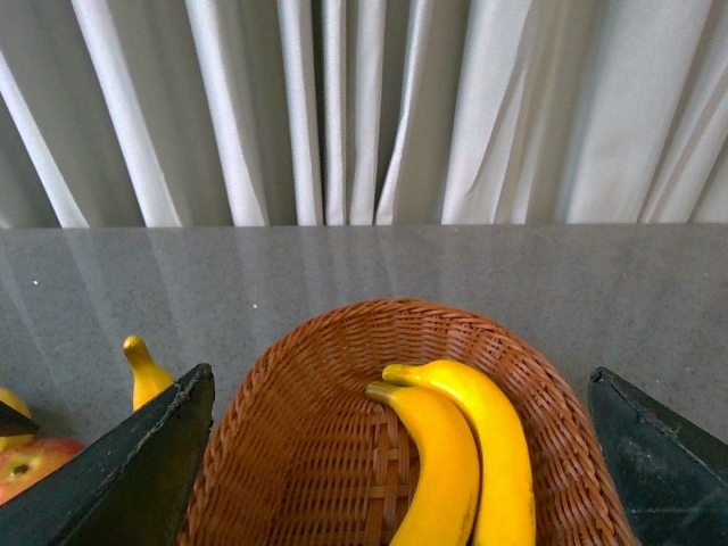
Measured point to point, the basket near x=296, y=455 and pixel x=626, y=204 are 585 mm apart.
Measured from the camera, the farther of the basket near x=296, y=455 and pixel x=370, y=190 is pixel x=370, y=190.
Pixel x=567, y=185 sits 662 mm from the camera.
Of pixel x=356, y=108 and pixel x=535, y=334, the one nearer the lens is pixel x=535, y=334.
Pixel x=684, y=174 has a depth from the camera of 622 mm.
In this image, the depth of pixel x=423, y=39 is roughly 527 mm.
Relative to the camera, pixel x=626, y=204 sits at a depth of 652 mm.
